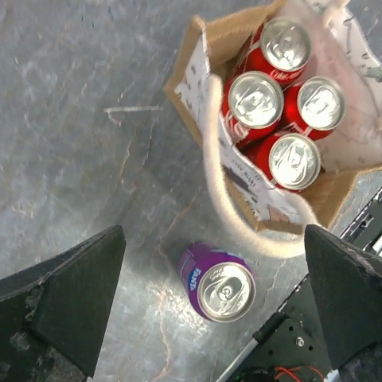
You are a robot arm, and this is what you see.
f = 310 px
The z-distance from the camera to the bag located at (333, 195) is 0.271 m.
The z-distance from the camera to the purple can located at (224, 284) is 0.274 m.
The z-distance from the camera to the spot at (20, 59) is 0.367 m.
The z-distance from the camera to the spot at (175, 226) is 0.384 m.
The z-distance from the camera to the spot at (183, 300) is 0.382 m.
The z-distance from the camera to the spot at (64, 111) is 0.371 m.
